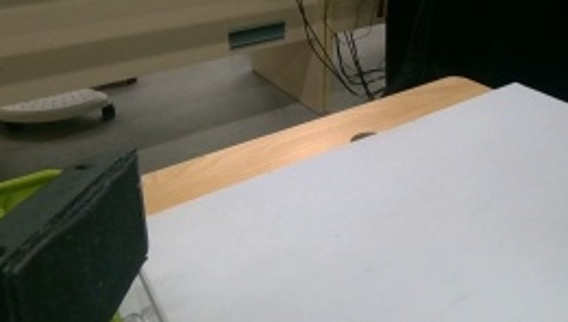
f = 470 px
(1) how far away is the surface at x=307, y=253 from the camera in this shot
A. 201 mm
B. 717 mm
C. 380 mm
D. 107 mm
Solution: C
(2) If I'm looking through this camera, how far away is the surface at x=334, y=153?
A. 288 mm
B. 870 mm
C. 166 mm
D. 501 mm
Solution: D
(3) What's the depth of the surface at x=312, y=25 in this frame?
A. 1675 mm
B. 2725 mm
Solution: A
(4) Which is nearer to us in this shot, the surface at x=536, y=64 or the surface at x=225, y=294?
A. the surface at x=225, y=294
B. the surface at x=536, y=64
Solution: A
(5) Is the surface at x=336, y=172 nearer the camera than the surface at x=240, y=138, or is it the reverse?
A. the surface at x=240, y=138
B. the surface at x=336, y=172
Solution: B
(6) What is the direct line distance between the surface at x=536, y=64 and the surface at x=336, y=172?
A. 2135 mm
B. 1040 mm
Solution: B
